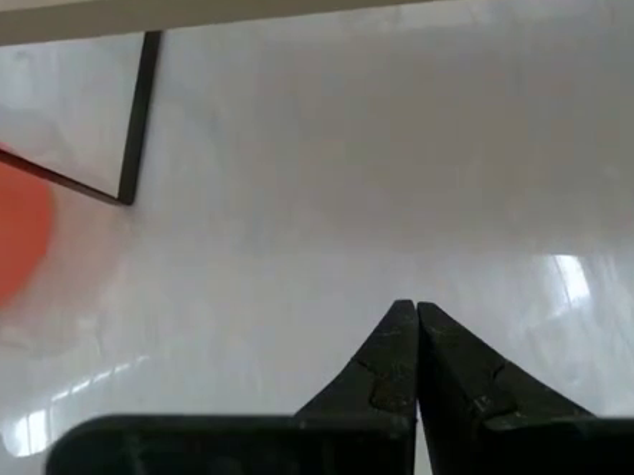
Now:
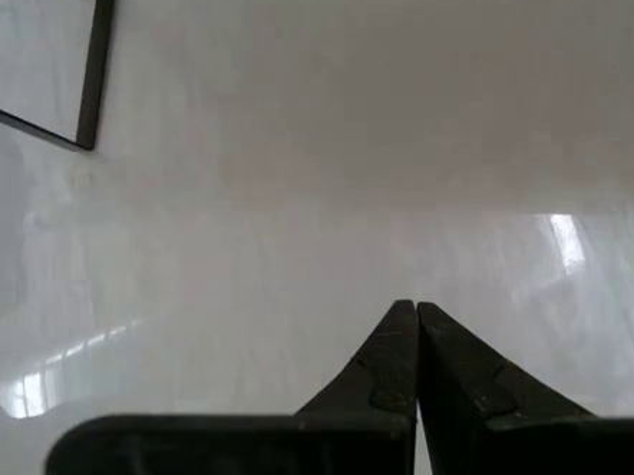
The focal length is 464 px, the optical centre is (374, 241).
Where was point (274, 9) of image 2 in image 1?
[295, 81]
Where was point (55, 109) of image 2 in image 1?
[99, 169]
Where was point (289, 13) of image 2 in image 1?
[307, 84]
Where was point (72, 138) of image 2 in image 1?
[114, 194]
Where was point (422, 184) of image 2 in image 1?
[427, 234]
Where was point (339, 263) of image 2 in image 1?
[354, 305]
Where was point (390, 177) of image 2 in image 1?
[399, 228]
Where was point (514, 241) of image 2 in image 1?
[510, 285]
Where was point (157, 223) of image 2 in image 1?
[189, 269]
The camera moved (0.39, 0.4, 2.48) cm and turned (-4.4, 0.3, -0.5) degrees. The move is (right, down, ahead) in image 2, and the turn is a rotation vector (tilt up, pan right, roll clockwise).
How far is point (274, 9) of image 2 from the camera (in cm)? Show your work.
In image 1: (295, 81)
Lens distortion: small
Corrected for the turn = (295, 81) rotated by (4.4, -0.3, 0.5) degrees = (292, 39)
Disparity in y = 39 - 9 = 30 px
Pixels from centre = 39 - 241 = -202 px
Depth = (focal length * move down - pixels from centre * move ahead) / disparity = (464 * 0.4 - (-202) * 2.48) / 30 = (185.6 - (-500.96)) / 30 = 686.56 / 30 = 22.9 cm
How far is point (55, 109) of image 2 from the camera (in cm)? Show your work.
In image 1: (99, 169)
Lens distortion: small
Corrected for the turn = (99, 169) rotated by (4.4, -0.3, 0.5) degrees = (92, 129)
Disparity in x = 92 - 55 = 37 px
Pixels from centre = 92 - 374 = -282 px
Depth = (focal length * move right - pixels from centre * move ahead) / disparity = (464 * 0.39 - (-282) * 2.48) / 37 = (180.96 - (-699.36)) / 37 = 880.32 / 37 = 23.8 cm
